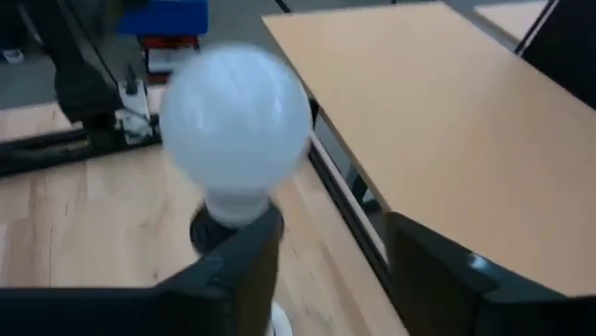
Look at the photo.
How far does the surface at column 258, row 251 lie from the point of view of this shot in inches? About 2.9 inches.
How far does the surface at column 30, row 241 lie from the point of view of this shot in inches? About 19.9 inches.
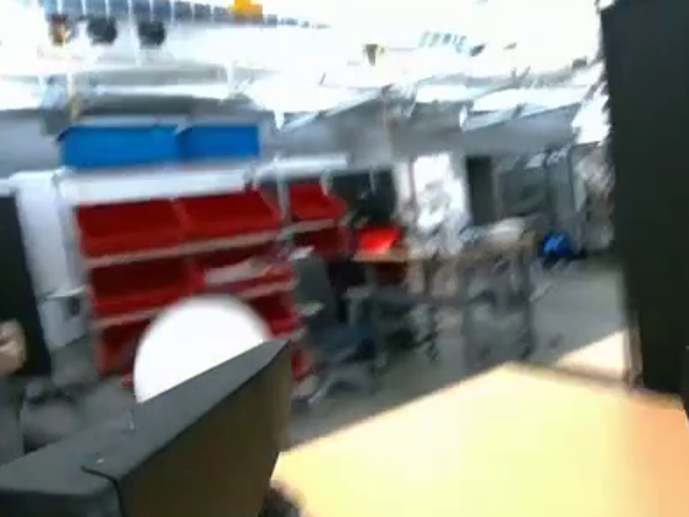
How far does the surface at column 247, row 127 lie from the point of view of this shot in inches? About 147.8 inches.
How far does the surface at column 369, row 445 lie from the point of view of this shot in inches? About 47.2 inches.
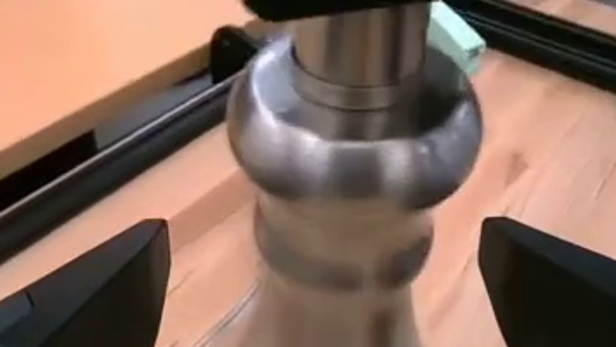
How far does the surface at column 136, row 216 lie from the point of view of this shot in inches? About 16.0 inches.
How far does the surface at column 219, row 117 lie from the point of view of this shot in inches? About 19.5 inches.
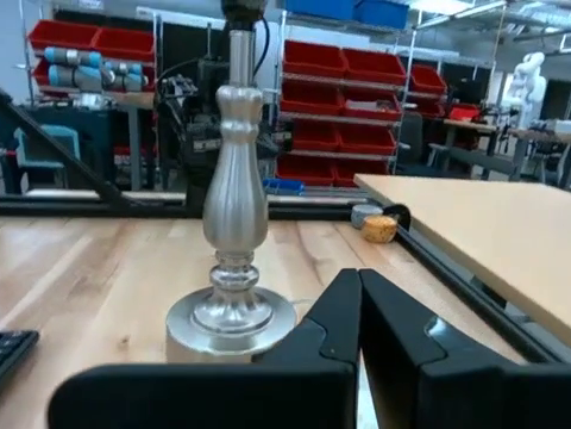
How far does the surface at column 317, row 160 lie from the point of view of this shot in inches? About 147.0 inches.
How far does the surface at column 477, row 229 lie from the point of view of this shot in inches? About 29.7 inches.
